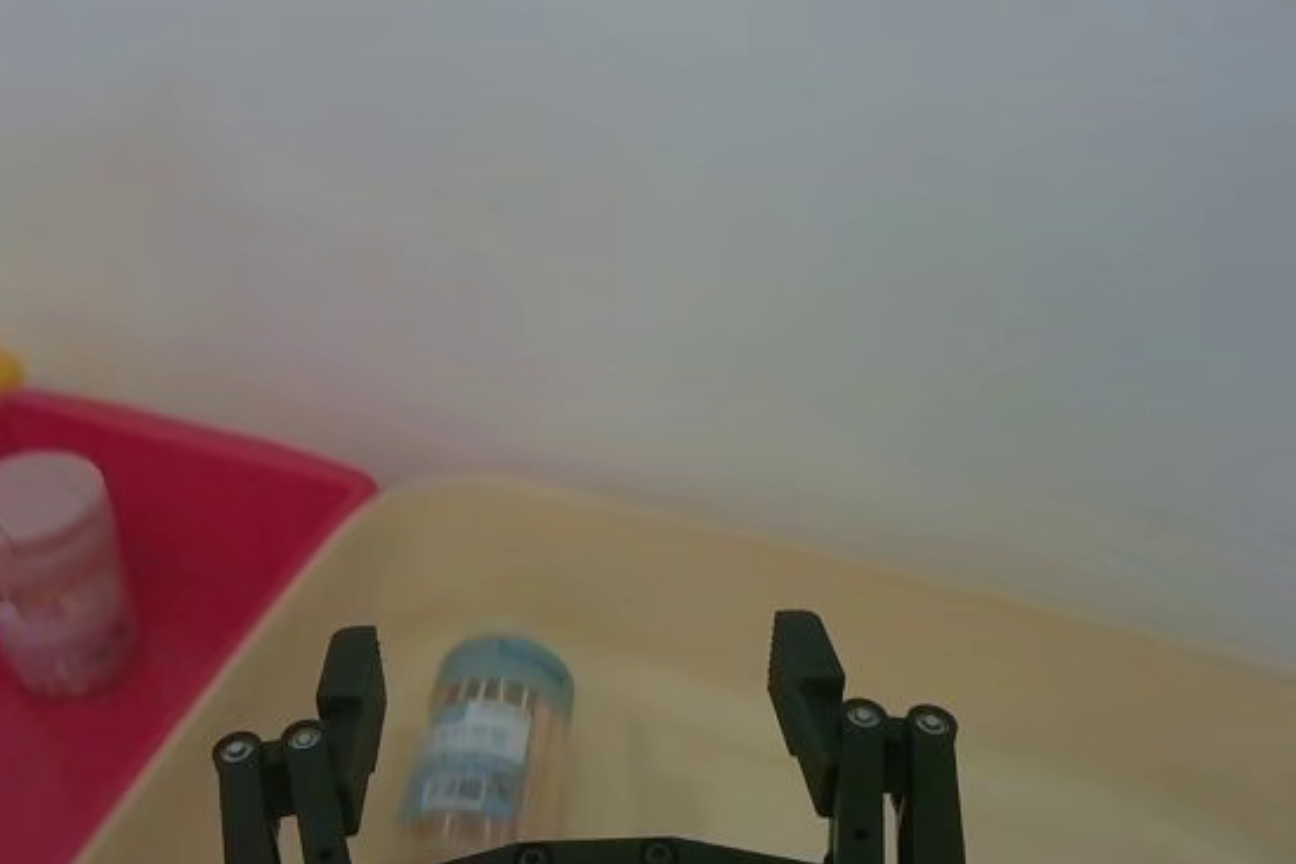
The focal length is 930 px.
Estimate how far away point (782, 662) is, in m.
0.169
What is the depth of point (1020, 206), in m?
0.291
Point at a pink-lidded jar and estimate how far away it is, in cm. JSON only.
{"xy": [29, 520], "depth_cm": 30.6}
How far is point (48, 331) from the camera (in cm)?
49.6
